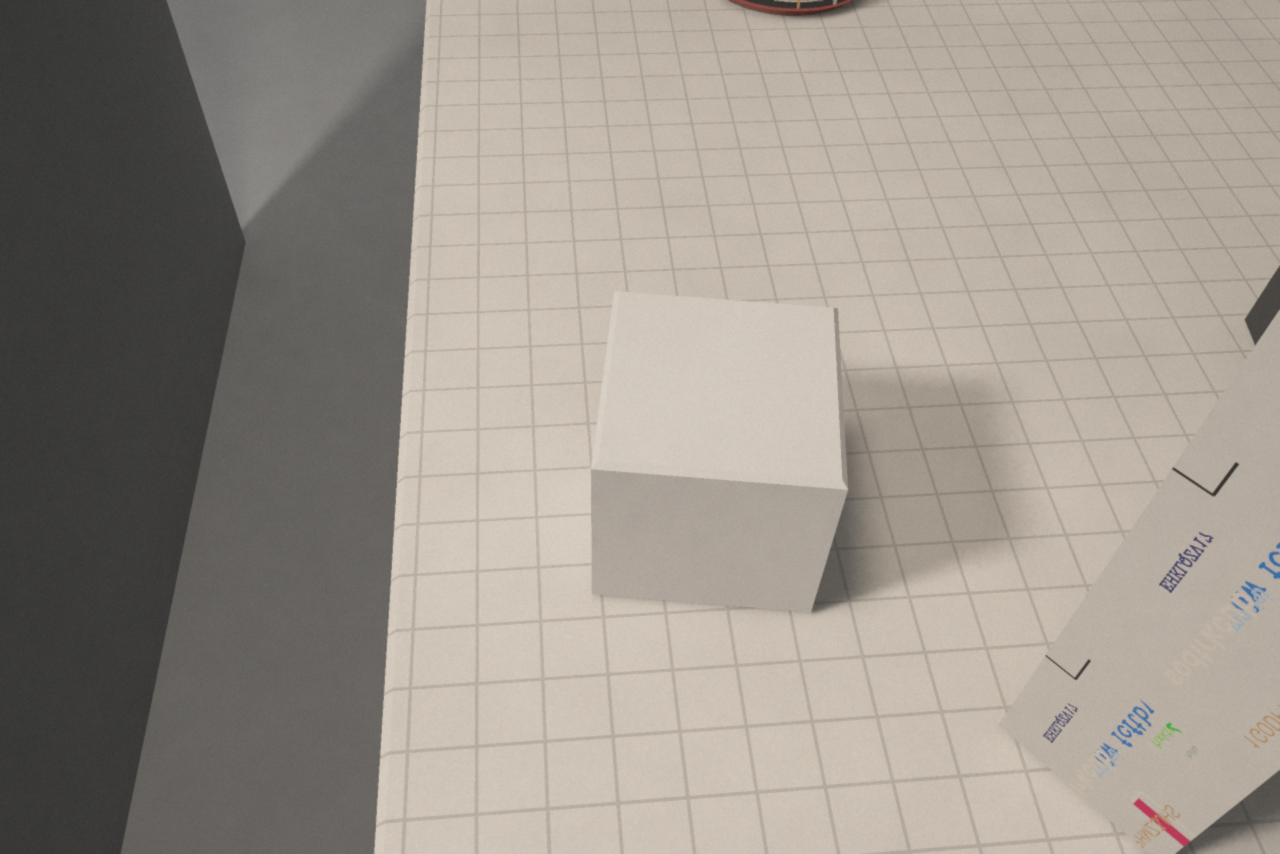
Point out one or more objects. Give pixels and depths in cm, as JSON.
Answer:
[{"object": "block", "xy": [717, 452], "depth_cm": 19.6}]

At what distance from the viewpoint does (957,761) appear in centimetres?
20.9

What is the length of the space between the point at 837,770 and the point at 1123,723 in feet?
0.170

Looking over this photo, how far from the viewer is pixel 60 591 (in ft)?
2.790

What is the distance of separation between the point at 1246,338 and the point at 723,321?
15.6 centimetres

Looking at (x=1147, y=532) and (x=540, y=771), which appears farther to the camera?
(x=540, y=771)

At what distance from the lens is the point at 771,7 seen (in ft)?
1.214

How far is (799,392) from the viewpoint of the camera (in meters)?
0.206

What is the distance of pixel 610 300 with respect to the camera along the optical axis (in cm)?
28.5

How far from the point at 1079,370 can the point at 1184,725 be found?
0.397 feet

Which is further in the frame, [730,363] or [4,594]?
[4,594]

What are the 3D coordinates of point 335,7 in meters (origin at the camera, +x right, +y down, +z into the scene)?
(-0.503, -0.693, 1.801)

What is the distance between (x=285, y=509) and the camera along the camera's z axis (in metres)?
1.168

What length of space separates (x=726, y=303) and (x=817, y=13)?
20.1 cm

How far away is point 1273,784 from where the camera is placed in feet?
0.681

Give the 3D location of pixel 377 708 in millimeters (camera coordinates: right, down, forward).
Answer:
(-248, 266, 1029)

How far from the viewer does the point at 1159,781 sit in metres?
0.185
